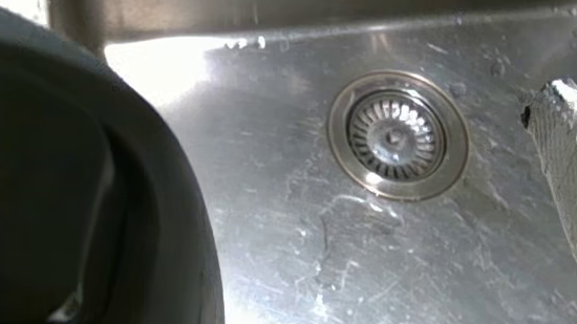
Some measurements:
What's the distance to the surface at (x=550, y=246) from the camera position?
53.2cm.

Are the camera and the surface at (x=511, y=15) separated by more than 100cm?
No.

Less than 23cm from the camera: is that where the surface at (x=375, y=196) is?
No.

How far does the camera sit from the surface at (x=174, y=24)?
51.5cm.

How far away does the surface at (x=314, y=123) sit from the point where this was shot?
53.7cm.

How far into the scene is the surface at (x=394, y=28), counting from the camera?
58.1cm.

From the camera, how far is the surface at (x=400, y=202)?
52.5cm.

